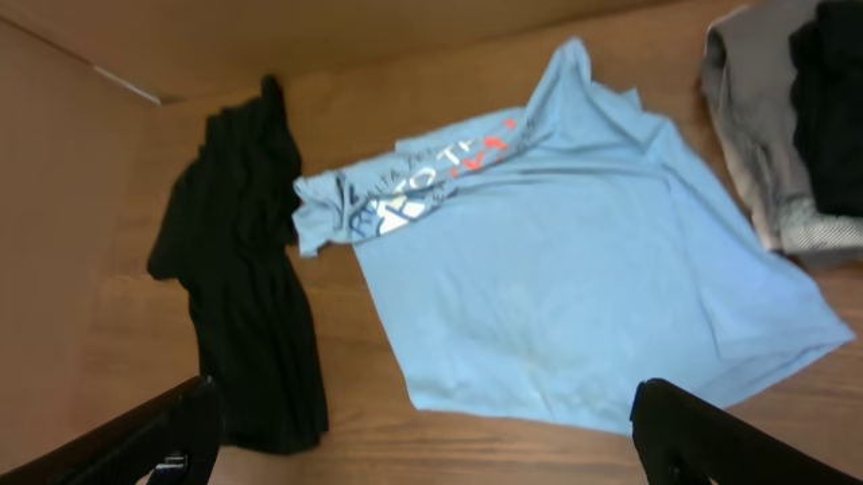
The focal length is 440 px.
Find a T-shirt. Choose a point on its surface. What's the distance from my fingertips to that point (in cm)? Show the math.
Where the fingertips would meet: at (426, 401), depth ~ 9.5 cm
T-shirt: at (573, 276), depth ~ 50.7 cm
Forward = object depth - fingertip depth = 50.7 - 9.5 = 41.2 cm
Right of the fingertips ~ 16.9 cm
Down from the fingertips ~ 0.7 cm
Straight-line distance = sqrt(forward**2 + right**2 + down**2) = sqrt(41.2**2 + 16.9**2 + 0.7**2) = 44.5 cm
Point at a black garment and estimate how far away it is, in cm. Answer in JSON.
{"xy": [225, 233], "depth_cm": 71.5}
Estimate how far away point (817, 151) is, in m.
0.35
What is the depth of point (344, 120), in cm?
71.3
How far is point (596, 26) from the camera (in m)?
0.57
